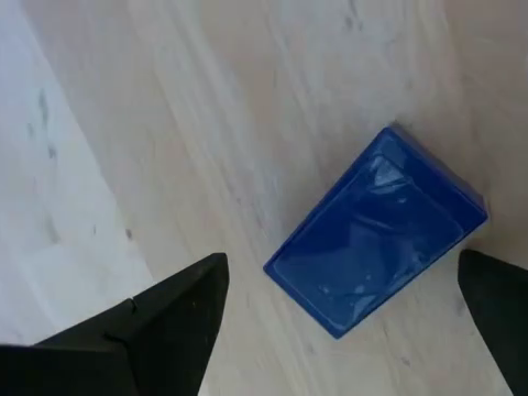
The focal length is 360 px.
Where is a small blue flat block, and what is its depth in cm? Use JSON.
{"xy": [375, 230], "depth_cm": 8.9}
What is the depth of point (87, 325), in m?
0.064
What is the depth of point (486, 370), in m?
0.106
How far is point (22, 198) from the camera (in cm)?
15.5
